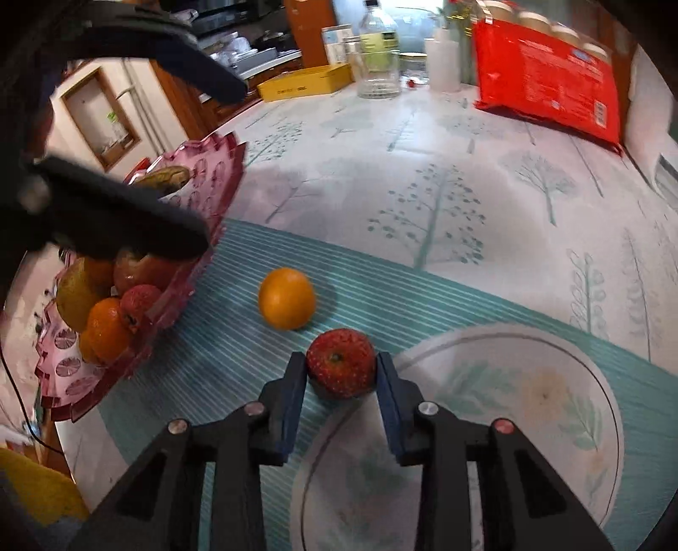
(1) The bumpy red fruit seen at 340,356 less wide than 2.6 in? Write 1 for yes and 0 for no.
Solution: 1
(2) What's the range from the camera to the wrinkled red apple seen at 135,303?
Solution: 11.2 cm
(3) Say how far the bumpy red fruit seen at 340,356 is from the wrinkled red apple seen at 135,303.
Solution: 11.7 cm
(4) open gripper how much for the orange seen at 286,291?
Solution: 3.1 cm
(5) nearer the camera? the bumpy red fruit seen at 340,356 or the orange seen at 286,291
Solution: The bumpy red fruit
